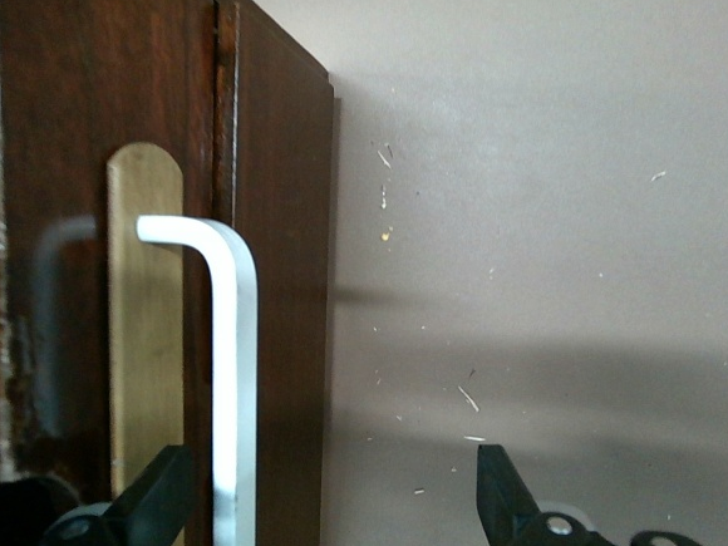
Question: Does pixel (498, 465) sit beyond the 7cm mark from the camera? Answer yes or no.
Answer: yes

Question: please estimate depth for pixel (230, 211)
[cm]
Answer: 17.7cm

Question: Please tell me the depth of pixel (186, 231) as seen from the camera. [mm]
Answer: 133mm

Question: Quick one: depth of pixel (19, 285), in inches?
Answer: 4.1in

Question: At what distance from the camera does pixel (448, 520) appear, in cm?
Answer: 27.6cm

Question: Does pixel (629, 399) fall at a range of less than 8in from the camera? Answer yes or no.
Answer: no

